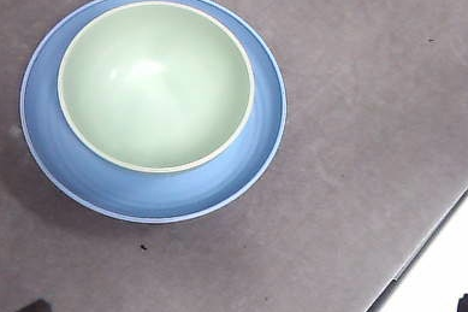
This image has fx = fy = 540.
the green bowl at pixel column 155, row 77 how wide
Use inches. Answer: That'd be about 5.7 in.
